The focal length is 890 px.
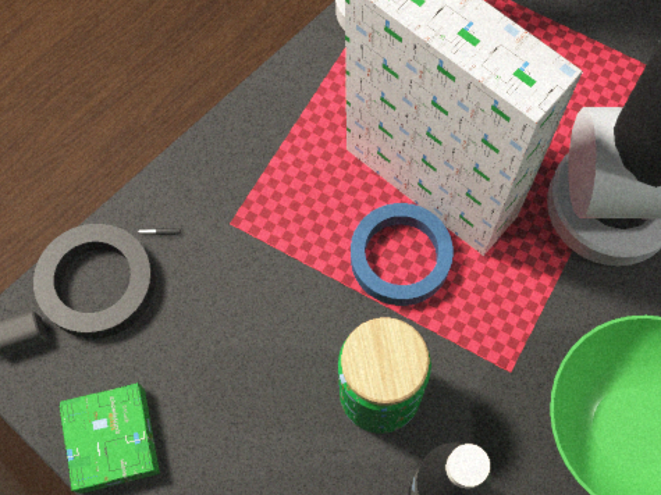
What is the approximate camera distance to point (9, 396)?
0.895 meters

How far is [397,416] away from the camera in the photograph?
791 millimetres

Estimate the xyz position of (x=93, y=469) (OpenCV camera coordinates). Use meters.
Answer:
(-0.219, 0.206, 0.840)

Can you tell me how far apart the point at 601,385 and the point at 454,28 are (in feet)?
1.308

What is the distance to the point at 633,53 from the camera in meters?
1.021

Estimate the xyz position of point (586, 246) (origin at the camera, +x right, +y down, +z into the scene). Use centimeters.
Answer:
(26.3, -0.1, 90.6)

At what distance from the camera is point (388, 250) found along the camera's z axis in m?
0.940

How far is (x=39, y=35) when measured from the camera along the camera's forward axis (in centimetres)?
201.9

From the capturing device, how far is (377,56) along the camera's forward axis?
768 millimetres

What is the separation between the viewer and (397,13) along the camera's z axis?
702 millimetres

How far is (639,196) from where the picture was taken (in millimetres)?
816

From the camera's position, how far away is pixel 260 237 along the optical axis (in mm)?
949

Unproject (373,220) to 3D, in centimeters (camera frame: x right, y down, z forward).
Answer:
(4.5, -2.8, 92.7)
